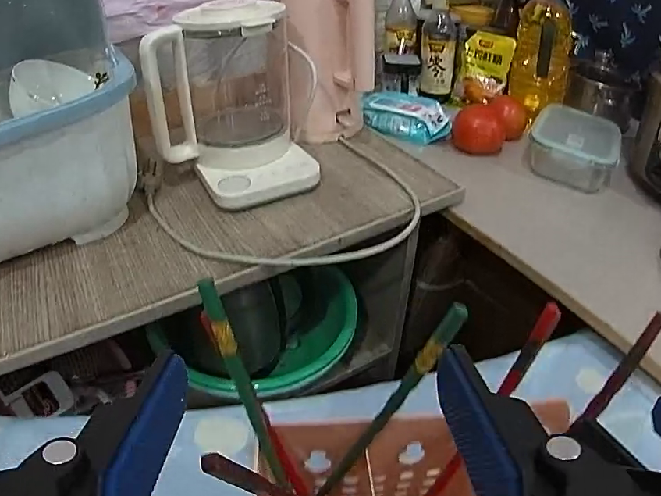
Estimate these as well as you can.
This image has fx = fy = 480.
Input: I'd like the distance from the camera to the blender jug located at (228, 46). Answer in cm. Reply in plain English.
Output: Relative to the camera, the blender jug located at (228, 46) sits at a depth of 51.3 cm.
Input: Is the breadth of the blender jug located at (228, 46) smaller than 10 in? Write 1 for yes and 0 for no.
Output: 1
